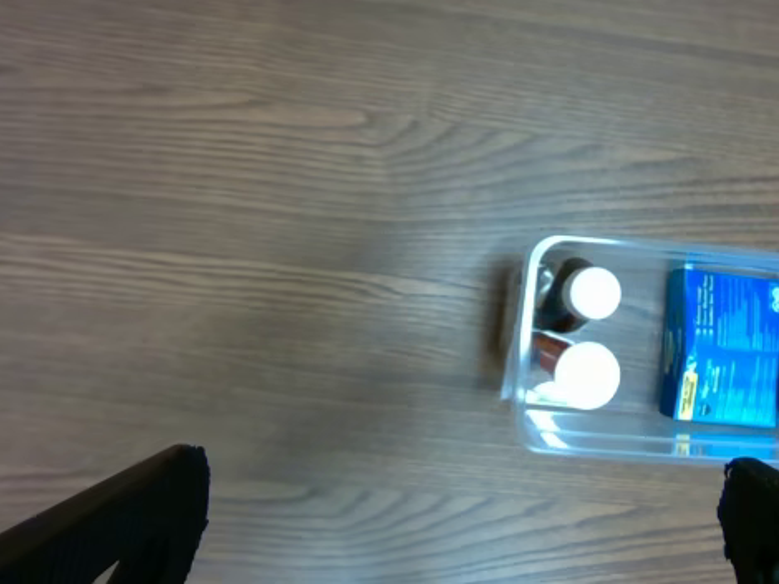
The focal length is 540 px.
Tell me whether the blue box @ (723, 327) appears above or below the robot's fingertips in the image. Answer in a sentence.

The blue box @ (723, 327) appears above the robot's fingertips in the image.

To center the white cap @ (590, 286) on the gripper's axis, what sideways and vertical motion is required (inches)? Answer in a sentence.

In gripper coordinates, pointing the fingers straight at the white cap @ (590, 286) calls for a shift of 2.8 inches right and 2.4 inches down.

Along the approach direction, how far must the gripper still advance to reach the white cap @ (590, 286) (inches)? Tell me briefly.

7.9 inches ahead.

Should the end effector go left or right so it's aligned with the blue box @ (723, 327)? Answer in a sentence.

The answer is right.

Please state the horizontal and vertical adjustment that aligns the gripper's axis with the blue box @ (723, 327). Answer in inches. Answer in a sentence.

In the tool frame, pointing the fingers straight at the blue box @ (723, 327) calls for a shift of 7.5 inches right and 5.0 inches down.

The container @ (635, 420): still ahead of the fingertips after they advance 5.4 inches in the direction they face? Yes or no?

yes

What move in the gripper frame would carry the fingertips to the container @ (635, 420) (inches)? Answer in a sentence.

It's 5.3 inches right, 8.2 inches down and 10.3 inches forward.

